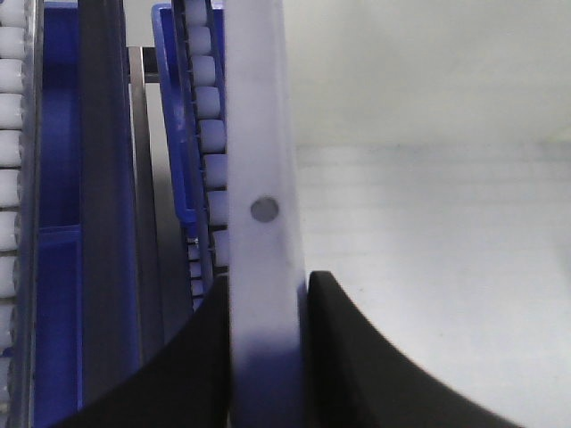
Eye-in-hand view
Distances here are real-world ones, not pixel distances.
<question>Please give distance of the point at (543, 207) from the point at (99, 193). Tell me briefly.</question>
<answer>About 34.4 centimeters apart.</answer>
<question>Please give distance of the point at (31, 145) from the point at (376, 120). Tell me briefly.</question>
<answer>About 26.7 centimeters apart.</answer>
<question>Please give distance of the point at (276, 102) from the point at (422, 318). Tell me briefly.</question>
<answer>About 24.3 centimeters apart.</answer>
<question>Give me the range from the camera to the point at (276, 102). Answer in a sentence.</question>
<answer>That's 10.6 centimeters.</answer>
